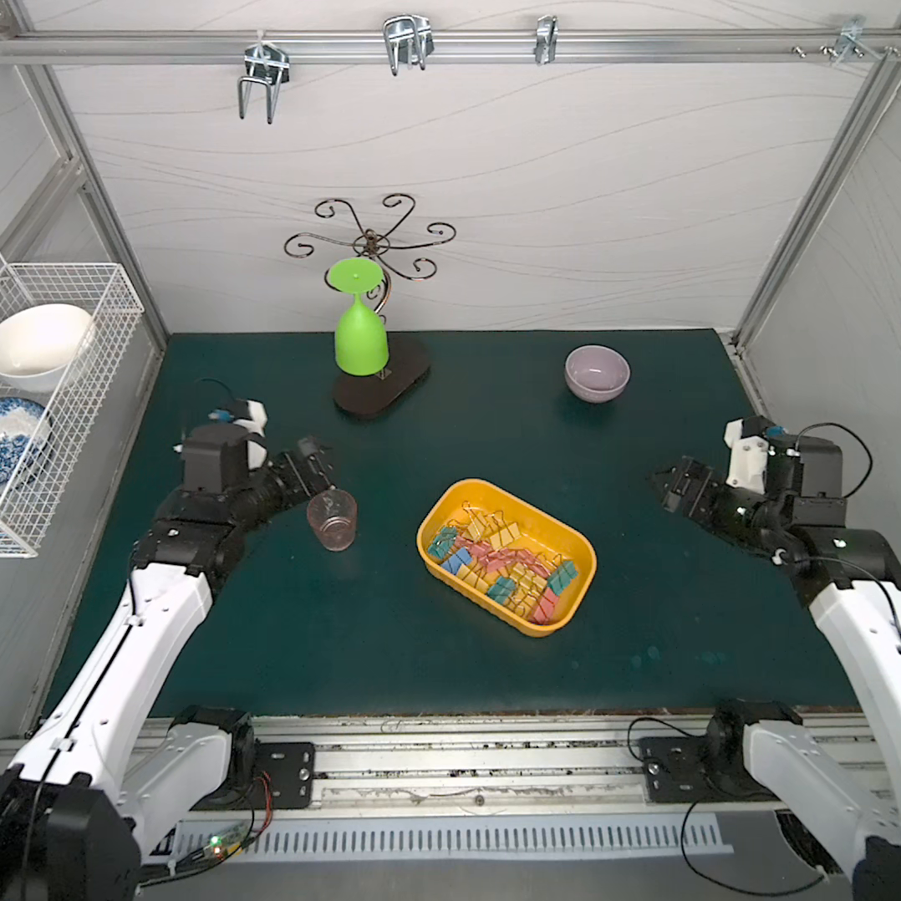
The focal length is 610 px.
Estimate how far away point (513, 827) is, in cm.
71.8
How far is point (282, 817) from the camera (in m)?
0.728
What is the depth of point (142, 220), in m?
1.048
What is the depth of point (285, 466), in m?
0.710
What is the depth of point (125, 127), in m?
0.929
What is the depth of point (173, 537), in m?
0.565
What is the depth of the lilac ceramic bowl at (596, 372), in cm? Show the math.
Physical size ~ 12.8 cm
Endpoints: (561, 372), (631, 372)
Size in the image = 631 - 561 = 70 px
Distance from the camera = focal length * physical size / size in the image = 610 * 12.8 / 70 = 111.5 cm
